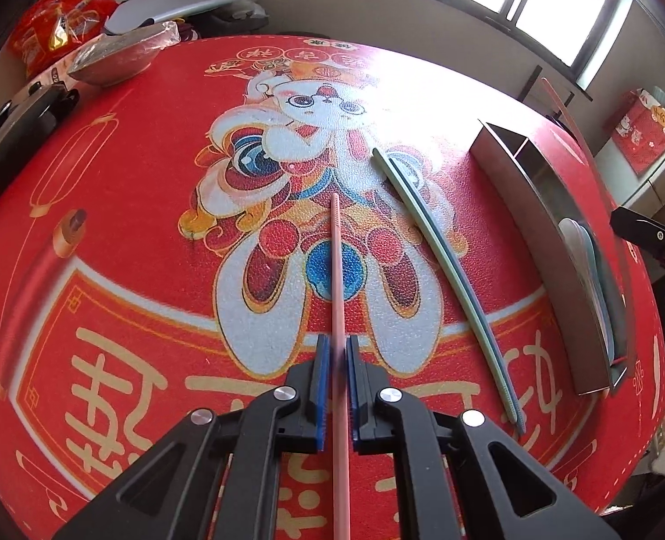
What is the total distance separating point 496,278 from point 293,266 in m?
0.142

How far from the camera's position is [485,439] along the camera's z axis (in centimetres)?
5.3

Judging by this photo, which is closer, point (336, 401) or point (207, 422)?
point (207, 422)

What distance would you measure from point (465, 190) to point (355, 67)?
0.261 metres

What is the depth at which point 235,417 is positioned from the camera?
7.2cm

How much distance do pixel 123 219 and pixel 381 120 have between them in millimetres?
246

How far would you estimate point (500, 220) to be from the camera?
0.662ft

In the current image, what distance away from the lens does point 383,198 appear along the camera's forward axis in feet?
0.607

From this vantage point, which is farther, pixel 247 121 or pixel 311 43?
pixel 311 43

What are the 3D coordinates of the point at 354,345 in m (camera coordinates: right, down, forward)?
(0.009, 0.031, 0.109)

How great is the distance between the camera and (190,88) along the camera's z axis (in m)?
0.233

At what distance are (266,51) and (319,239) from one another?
1.212 ft

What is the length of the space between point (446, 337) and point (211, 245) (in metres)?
0.146

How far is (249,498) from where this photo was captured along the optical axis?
0.127ft

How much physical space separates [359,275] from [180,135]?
19.6 centimetres

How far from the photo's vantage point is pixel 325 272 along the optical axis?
0.150m

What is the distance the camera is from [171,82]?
9.40 inches

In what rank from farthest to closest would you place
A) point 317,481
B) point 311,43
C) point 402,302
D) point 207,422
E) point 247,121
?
point 311,43, point 247,121, point 402,302, point 317,481, point 207,422

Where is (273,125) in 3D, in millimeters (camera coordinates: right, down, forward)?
(-52, -127, 209)

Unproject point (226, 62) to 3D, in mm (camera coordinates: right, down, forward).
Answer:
(-151, -293, 276)

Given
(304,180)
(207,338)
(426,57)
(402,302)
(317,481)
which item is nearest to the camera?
(317,481)

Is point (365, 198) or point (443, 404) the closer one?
point (443, 404)

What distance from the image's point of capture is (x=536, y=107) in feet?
3.318
